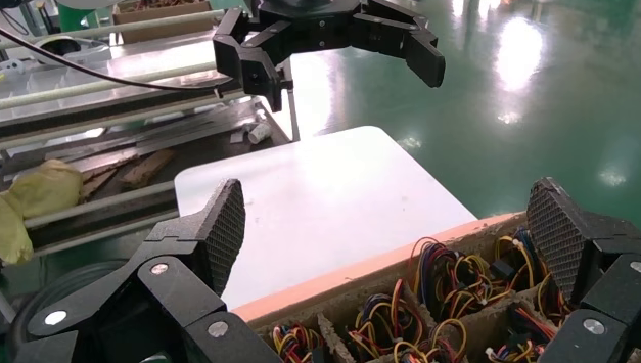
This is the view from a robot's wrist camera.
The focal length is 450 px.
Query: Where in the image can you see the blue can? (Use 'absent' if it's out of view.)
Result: absent
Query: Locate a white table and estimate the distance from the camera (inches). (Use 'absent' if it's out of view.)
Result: (x=328, y=193), 40.2 inches
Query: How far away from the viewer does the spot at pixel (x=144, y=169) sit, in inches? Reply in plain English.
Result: That's 66.6 inches.
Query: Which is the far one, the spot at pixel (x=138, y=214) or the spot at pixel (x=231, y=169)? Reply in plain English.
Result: That would be the spot at pixel (x=138, y=214).
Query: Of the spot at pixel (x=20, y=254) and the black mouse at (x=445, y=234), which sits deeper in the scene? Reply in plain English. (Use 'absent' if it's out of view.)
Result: absent
